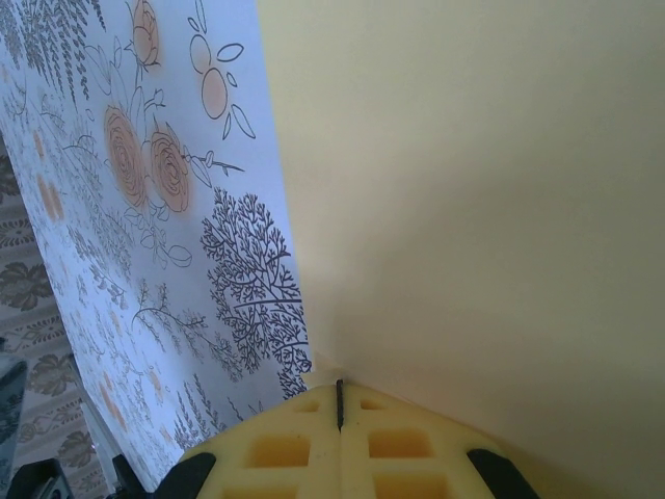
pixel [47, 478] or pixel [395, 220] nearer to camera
pixel [395, 220]

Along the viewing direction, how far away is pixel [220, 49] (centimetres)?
about 9.1 cm

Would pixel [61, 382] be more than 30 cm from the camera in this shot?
yep

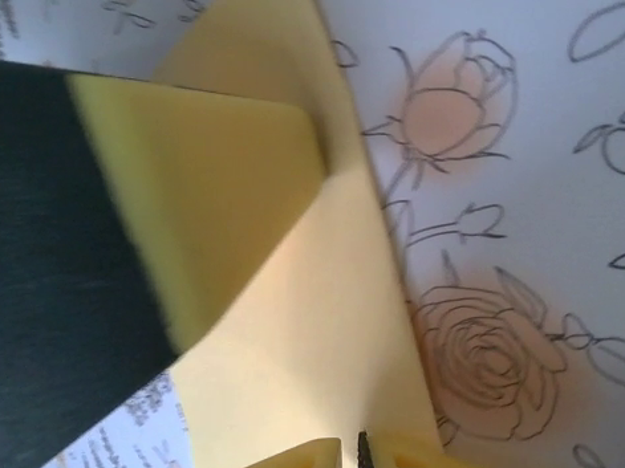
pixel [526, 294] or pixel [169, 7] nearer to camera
pixel [526, 294]

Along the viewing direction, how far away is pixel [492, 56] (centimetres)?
about 6.8 cm

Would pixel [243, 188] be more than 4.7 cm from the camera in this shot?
yep

